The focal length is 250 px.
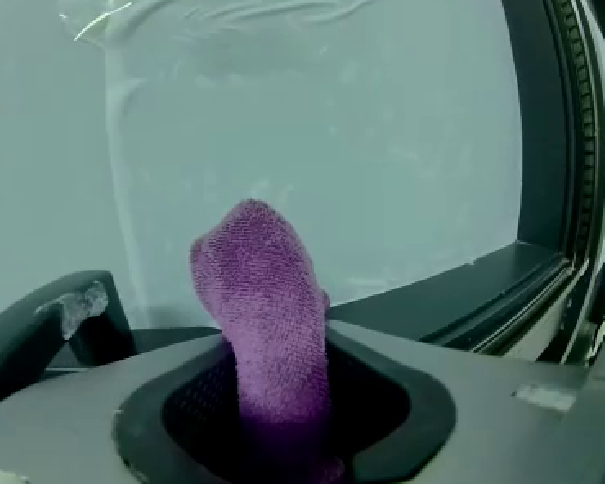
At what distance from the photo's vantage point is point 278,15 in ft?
0.337

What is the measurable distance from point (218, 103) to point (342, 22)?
97 millimetres

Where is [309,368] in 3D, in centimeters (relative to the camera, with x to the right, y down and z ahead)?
(0.3, 4.4, 8.4)

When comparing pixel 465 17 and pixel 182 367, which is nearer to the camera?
pixel 182 367

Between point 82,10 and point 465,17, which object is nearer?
point 82,10

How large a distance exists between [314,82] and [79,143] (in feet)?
0.440

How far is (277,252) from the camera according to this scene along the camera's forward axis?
0.092 meters

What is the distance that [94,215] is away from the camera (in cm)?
10.1

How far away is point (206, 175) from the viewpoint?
4.63 inches

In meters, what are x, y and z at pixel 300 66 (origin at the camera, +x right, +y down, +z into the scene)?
(0.001, -0.098, 0.117)

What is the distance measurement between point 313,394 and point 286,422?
14mm

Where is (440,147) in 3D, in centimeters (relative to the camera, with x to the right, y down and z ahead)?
(11.0, -6.9, 17.4)

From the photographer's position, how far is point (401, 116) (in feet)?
0.499

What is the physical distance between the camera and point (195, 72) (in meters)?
0.098

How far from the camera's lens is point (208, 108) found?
0.351ft

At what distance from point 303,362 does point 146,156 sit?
116 millimetres

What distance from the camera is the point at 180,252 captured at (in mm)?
124

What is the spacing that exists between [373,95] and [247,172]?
0.314 feet

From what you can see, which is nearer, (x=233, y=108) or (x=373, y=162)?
(x=233, y=108)

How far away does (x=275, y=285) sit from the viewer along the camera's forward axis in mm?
88

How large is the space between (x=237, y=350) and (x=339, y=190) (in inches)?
4.16
